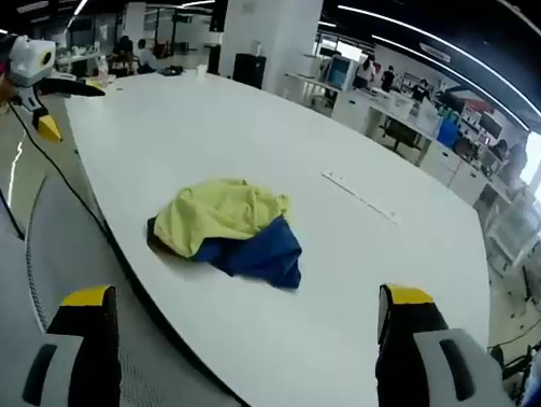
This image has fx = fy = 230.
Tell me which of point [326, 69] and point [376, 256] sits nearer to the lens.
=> Point [376, 256].
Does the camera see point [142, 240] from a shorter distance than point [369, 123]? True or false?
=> True.
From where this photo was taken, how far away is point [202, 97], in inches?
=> 42.3 inches.
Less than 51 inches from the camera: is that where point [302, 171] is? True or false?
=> True.
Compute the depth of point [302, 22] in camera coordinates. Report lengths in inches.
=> 98.9 inches.
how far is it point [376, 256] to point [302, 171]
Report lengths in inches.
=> 13.2 inches.
